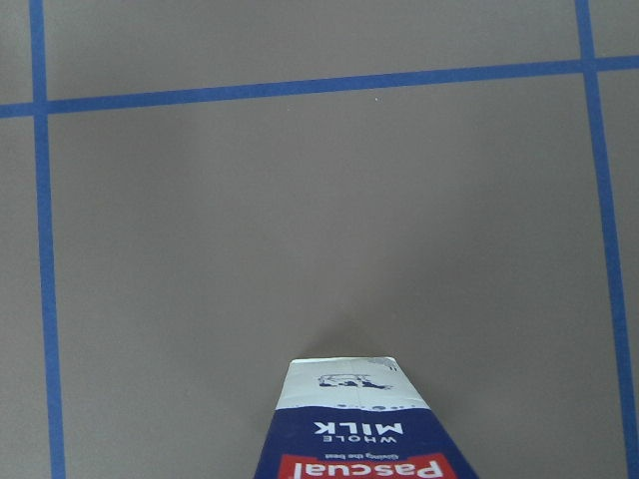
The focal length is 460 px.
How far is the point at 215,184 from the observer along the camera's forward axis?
1.091 feet

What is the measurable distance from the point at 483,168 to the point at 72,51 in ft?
1.014

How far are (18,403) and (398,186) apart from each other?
1.018ft

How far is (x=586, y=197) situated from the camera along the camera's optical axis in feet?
1.093

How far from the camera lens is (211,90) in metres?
0.335

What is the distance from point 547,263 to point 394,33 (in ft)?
0.653

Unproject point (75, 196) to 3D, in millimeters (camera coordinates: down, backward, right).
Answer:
(-33, -332, -175)

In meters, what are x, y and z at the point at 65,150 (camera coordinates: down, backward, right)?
(-0.066, -0.333, -0.183)

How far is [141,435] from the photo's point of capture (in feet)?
1.068

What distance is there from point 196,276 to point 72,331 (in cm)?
9.5

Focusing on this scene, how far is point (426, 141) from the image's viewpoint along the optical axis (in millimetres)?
334

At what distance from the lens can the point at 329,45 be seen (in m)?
0.336

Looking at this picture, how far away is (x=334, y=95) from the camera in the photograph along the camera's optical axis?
13.19 inches

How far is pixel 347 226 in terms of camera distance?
1.088 feet

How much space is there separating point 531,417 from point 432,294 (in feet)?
0.364

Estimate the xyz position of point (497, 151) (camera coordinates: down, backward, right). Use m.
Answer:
(-0.066, -0.334, 0.128)

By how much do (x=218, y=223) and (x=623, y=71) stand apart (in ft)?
1.030

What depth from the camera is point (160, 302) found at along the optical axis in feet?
1.080
